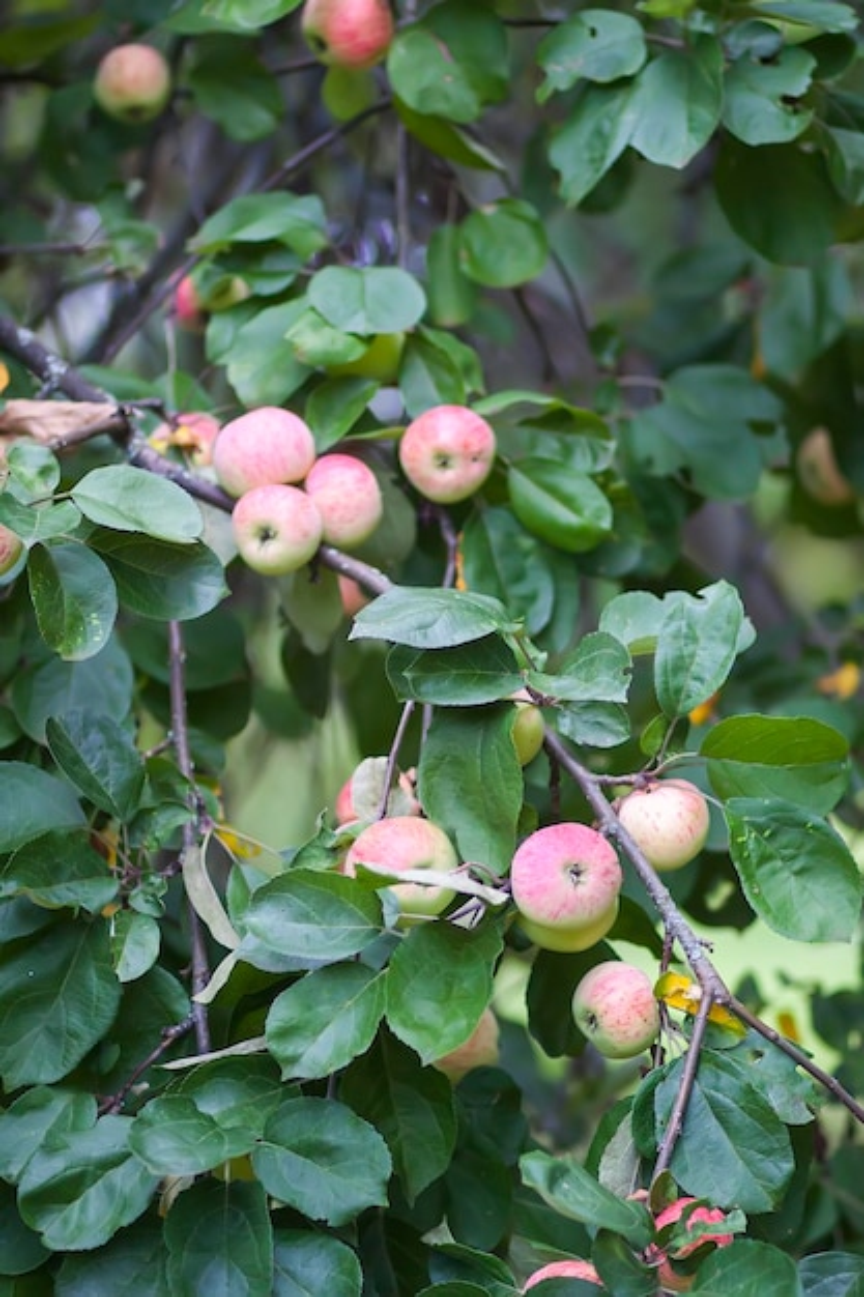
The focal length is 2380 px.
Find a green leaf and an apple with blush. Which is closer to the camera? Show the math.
Green leaf: at (473, 782), depth ≈ 104.7 cm
Apple with blush: at (264, 450), depth ≈ 120.5 cm
Comparison: 104.7 < 120.5
Closer to the camera: green leaf
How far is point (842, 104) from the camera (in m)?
1.390
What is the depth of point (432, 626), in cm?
101.9
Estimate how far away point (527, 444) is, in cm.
137.5
